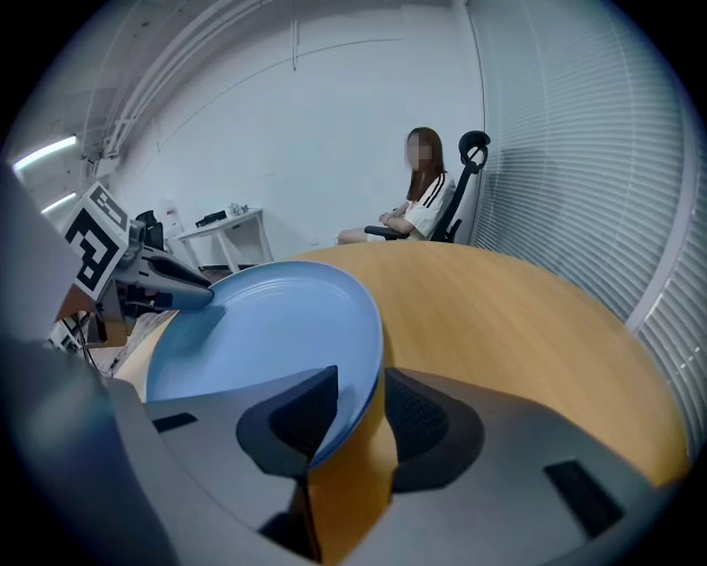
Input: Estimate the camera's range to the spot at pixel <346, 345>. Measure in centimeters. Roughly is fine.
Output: 16 centimeters
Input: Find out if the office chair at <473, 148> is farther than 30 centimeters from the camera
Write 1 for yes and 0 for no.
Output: 1
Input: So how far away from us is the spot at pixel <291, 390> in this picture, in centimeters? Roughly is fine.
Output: 7 centimeters
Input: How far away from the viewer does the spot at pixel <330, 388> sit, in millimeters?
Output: 89 millimeters
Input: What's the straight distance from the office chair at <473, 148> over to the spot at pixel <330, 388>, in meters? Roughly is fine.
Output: 1.18 meters
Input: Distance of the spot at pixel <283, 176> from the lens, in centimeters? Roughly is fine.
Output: 136 centimeters
